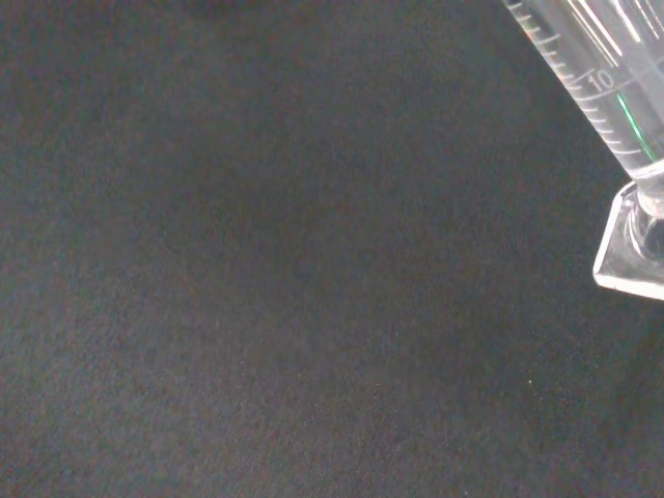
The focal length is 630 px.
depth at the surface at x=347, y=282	9 inches
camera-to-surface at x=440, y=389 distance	9 inches
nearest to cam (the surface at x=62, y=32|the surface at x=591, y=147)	the surface at x=591, y=147
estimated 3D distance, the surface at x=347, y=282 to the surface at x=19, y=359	5 inches
